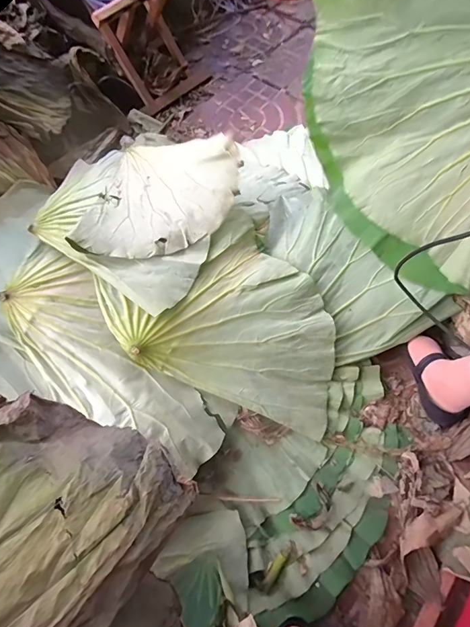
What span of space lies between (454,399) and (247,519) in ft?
1.292

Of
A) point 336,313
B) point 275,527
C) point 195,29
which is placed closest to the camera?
point 275,527

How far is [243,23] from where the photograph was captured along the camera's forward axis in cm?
123.4

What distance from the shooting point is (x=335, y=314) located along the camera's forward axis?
0.714m

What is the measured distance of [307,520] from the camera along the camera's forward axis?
0.605 m

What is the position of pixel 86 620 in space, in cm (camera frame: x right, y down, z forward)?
(-10.3, 21.4, 25.9)

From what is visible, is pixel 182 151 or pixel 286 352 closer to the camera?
pixel 286 352

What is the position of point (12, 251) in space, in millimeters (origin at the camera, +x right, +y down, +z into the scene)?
(-421, -117, 720)

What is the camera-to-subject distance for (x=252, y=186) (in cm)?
85.2

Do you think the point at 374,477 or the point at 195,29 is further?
the point at 195,29

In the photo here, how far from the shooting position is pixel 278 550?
1.998ft

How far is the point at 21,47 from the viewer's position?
83.5 cm

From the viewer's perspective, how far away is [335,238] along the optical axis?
74.8 centimetres

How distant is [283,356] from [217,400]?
5.47 inches

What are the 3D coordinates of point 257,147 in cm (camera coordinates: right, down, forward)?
(5.9, -43.9, 100.8)

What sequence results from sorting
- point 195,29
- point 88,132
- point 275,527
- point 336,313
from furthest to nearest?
point 195,29
point 88,132
point 336,313
point 275,527

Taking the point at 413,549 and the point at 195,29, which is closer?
the point at 413,549

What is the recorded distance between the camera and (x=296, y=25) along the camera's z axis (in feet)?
3.953

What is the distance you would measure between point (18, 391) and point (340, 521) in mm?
570

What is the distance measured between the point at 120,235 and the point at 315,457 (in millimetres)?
523

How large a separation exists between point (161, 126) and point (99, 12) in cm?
28.1

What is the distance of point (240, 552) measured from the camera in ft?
1.921

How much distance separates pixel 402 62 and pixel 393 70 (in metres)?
0.015
